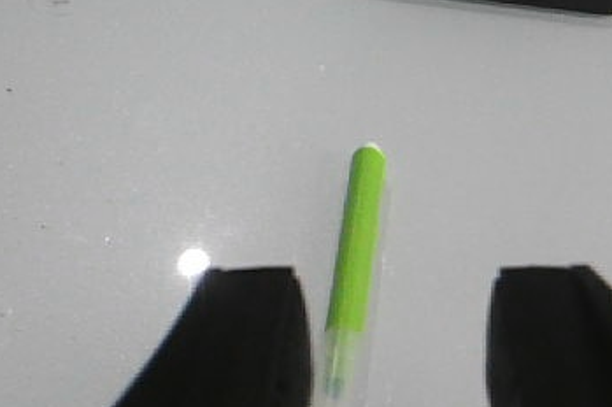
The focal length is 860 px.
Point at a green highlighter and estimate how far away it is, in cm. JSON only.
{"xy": [349, 300], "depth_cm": 36.5}
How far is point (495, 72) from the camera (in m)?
0.465
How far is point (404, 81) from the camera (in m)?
0.459
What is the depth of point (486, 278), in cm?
38.0
